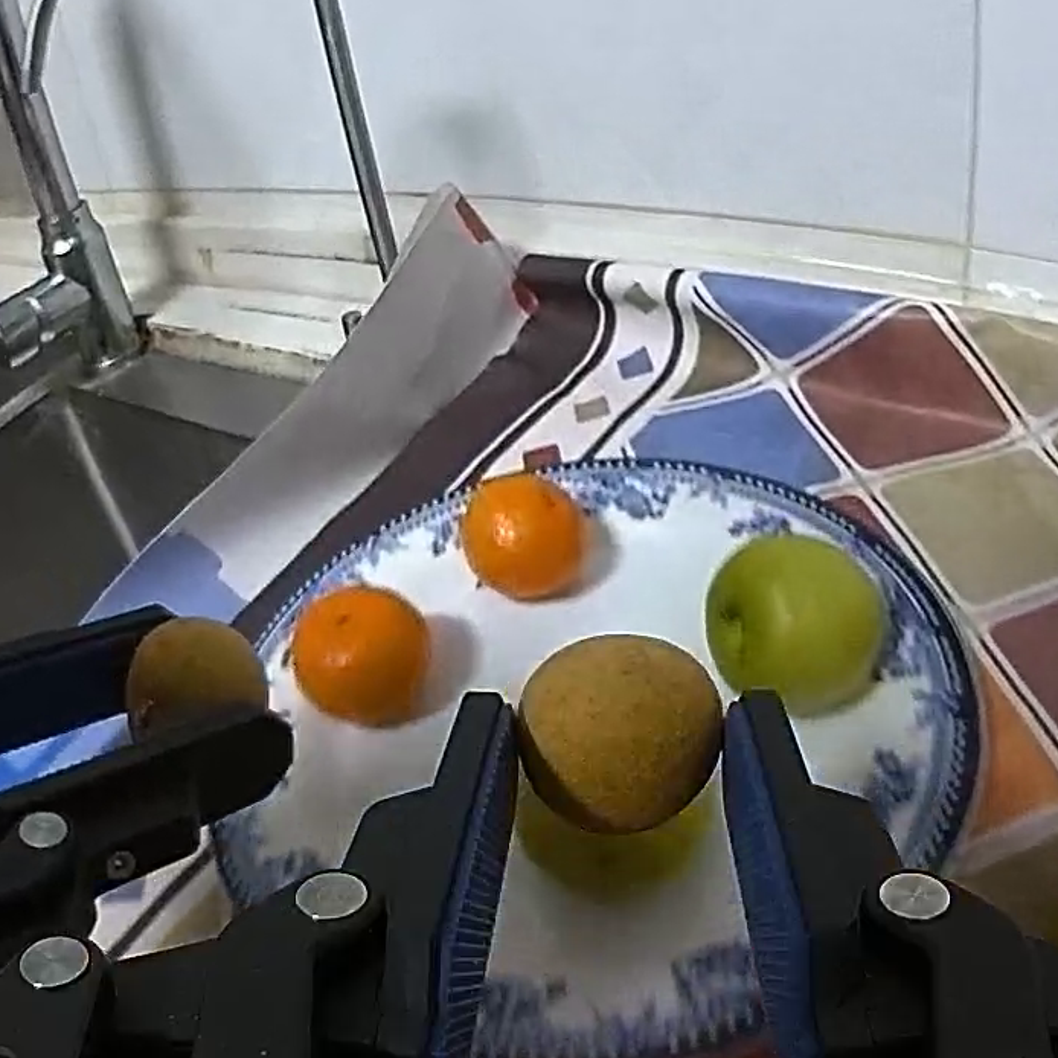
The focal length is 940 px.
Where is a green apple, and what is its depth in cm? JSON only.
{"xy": [796, 616], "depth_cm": 23.5}
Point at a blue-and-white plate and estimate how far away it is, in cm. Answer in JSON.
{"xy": [634, 981], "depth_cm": 19.1}
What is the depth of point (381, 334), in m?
0.369
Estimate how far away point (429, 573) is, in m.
0.313
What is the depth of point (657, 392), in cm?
40.3
